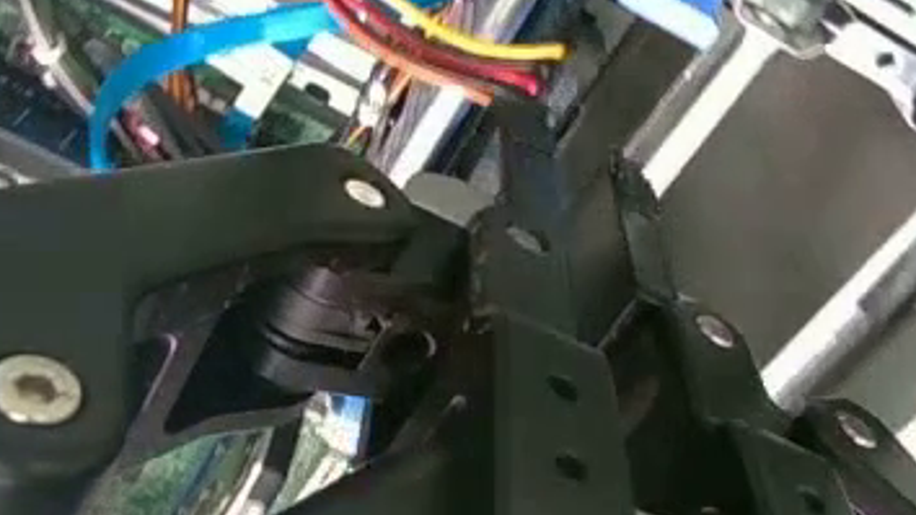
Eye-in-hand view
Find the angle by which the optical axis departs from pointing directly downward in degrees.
31 degrees.
